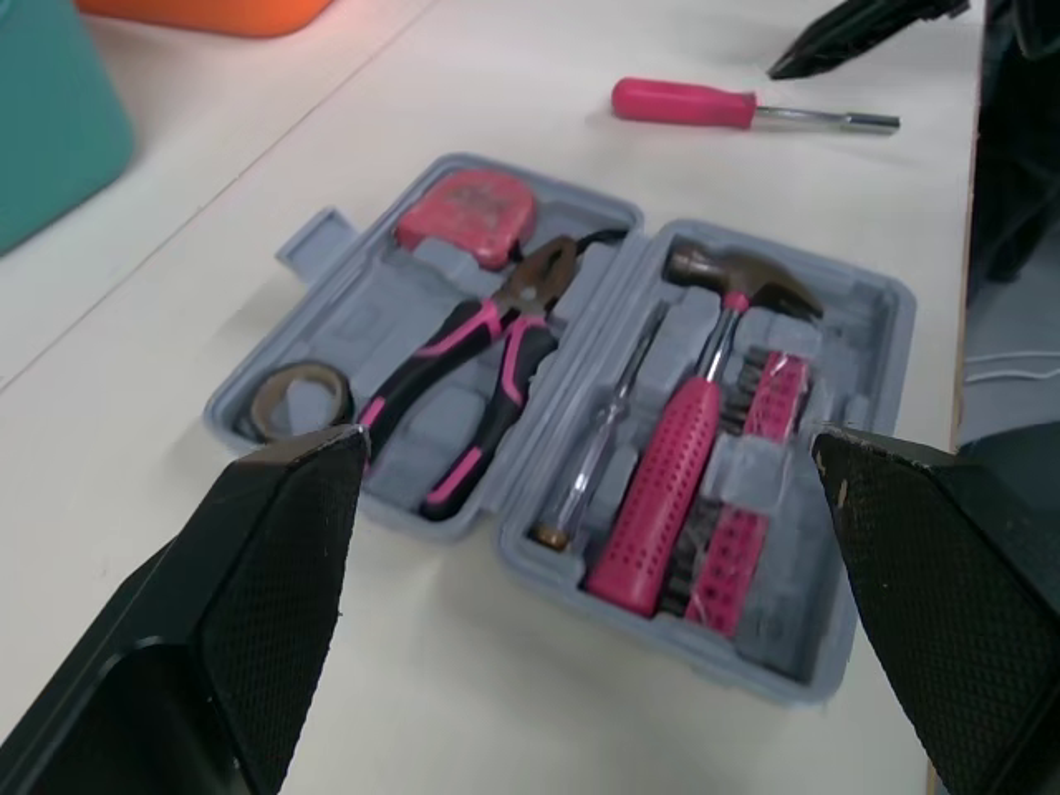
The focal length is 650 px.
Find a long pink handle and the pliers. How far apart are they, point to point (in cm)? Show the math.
Long pink handle: pixel (626, 575), depth ≈ 21.5 cm
Pliers: pixel (514, 313), depth ≈ 29.1 cm
Gap across the image ≈ 10.4 cm
Depth gap = 29.1 − 21.5 = 7.6 cm
Distance = √(gap across the image² + depth gap²) = √(10.4² + 7.6²) = 12.9 cm
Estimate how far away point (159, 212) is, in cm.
36.8
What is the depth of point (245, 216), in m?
0.362
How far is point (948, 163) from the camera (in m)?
0.377
